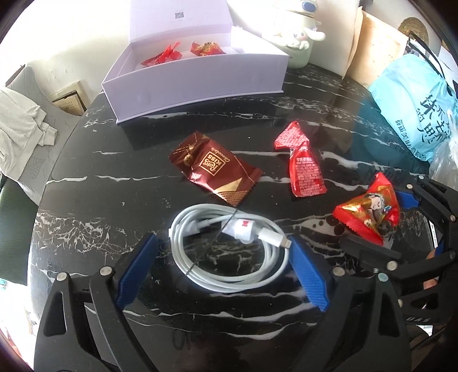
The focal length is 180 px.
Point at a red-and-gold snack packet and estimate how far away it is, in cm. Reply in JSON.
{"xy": [204, 162], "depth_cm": 13.8}
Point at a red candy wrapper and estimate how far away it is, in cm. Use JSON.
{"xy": [307, 182], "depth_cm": 13.6}
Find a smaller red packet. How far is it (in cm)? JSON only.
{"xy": [210, 48], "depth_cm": 24.4}
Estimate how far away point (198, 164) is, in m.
0.138
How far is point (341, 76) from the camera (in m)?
0.276
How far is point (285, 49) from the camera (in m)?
0.215
